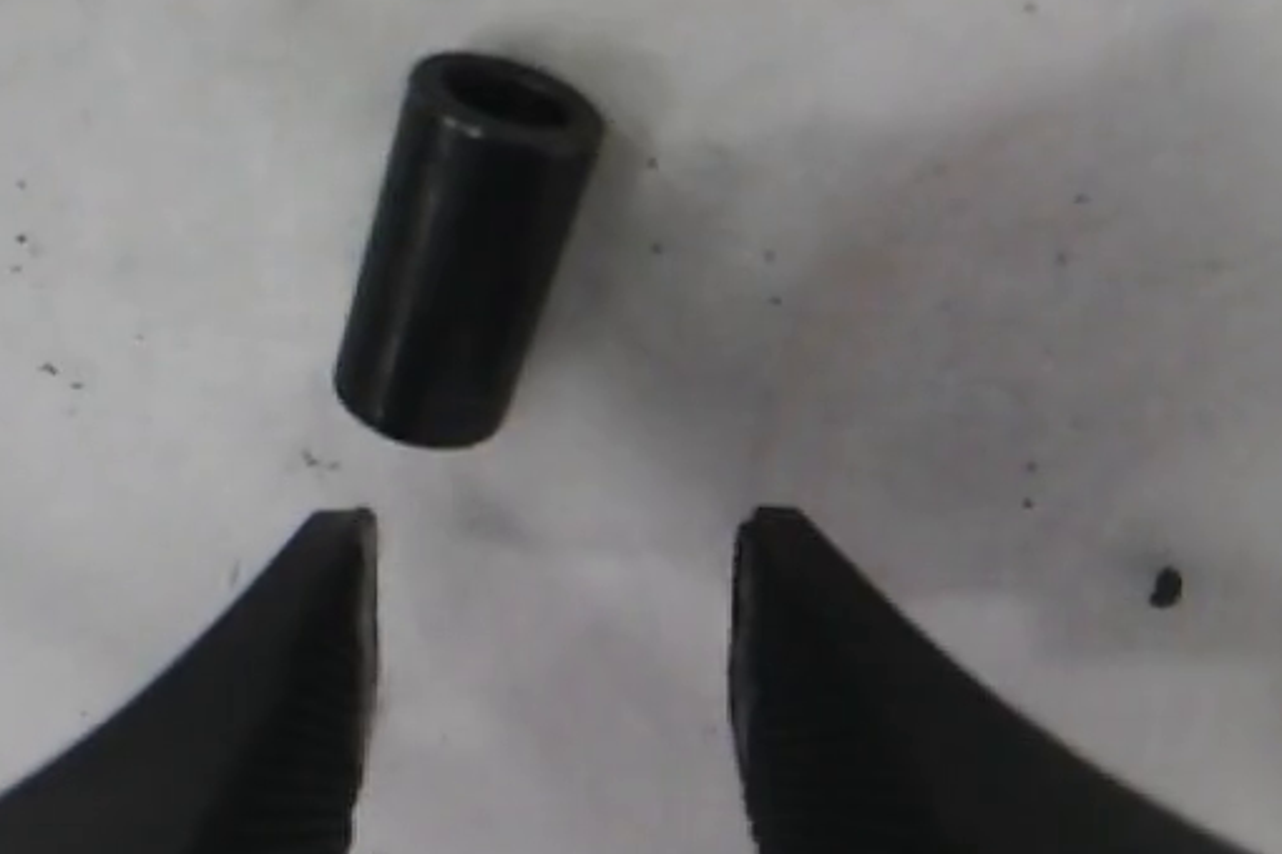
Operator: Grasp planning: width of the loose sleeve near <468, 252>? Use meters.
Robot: 0.018 m
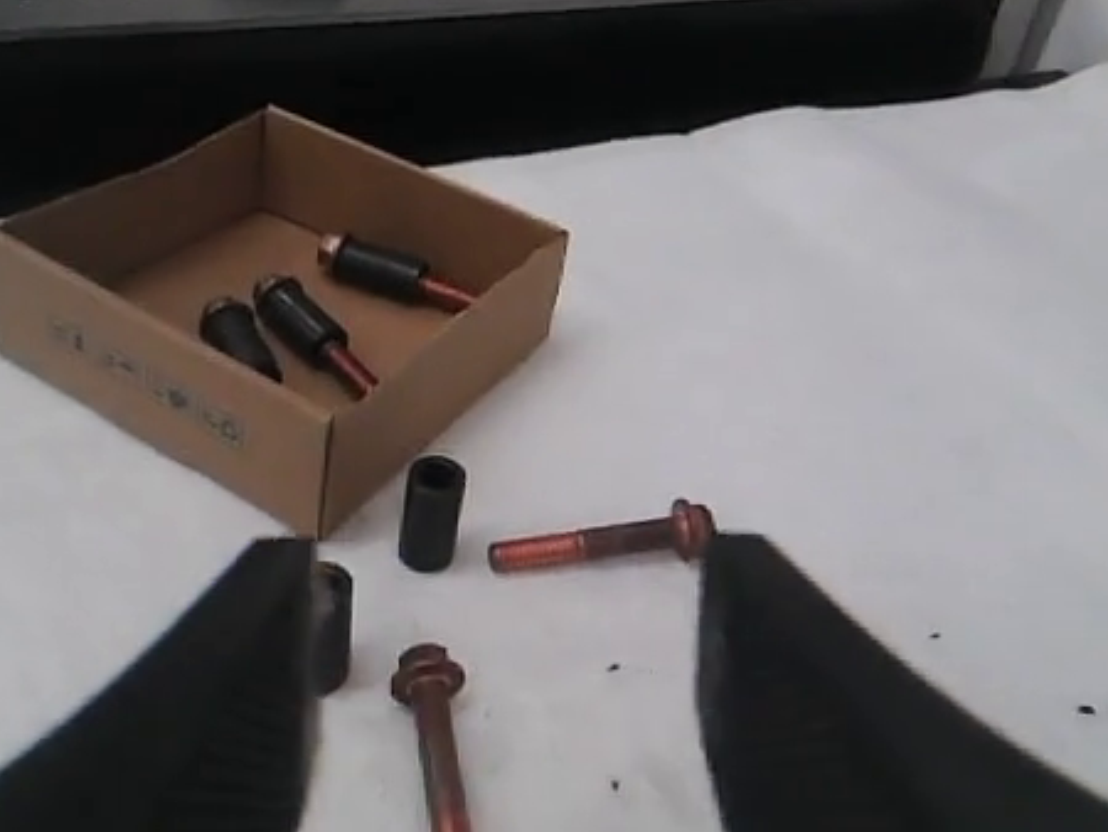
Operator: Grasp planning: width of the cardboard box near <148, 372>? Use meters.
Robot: 0.158 m
